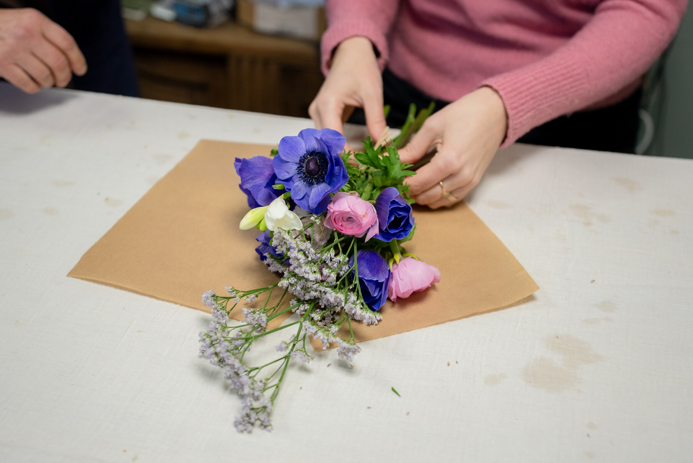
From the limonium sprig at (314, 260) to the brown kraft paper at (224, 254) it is 13 centimetres.
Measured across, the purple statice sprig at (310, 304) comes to 12 centimetres.
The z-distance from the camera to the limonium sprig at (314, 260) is 48 centimetres.
